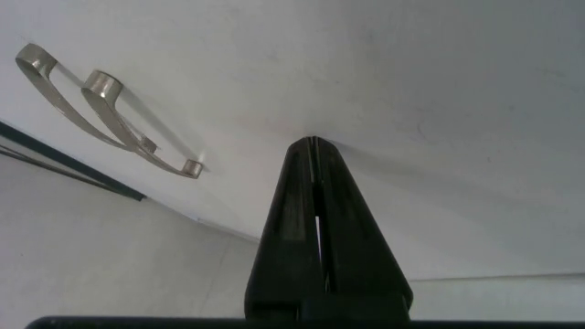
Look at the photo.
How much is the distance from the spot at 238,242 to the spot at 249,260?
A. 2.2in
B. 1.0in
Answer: A.
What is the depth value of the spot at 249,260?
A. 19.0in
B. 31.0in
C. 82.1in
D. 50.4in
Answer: B.
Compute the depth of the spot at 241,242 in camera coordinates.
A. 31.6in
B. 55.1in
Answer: A.
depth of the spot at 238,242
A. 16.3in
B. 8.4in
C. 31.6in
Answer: C.
